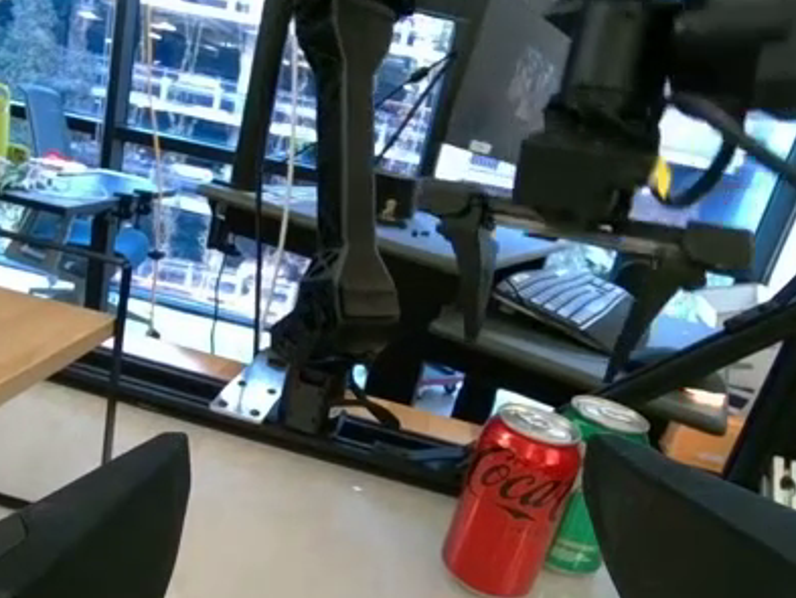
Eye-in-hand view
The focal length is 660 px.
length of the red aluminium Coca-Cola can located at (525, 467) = 0.129 meters
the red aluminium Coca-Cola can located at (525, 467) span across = 0.061 meters
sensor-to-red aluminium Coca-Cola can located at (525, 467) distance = 0.405 meters
